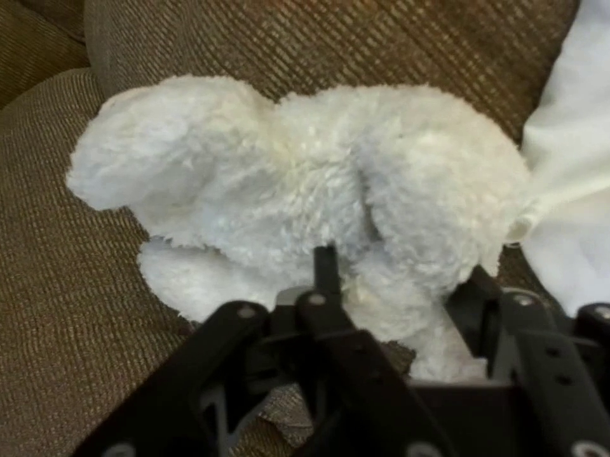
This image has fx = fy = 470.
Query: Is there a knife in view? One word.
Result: No
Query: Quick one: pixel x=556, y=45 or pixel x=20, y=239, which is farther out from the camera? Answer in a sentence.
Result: Pixel x=20, y=239, it's more distant.
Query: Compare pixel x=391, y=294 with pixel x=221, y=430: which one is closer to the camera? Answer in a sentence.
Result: Pixel x=221, y=430 is in front.
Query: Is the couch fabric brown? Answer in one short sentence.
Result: Yes, the couch fabric is brown.
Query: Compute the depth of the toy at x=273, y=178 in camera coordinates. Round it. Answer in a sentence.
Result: That's 14 cm.
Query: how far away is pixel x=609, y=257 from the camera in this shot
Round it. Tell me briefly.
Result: About 18 cm from the camera.
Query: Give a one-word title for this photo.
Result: Fluffy
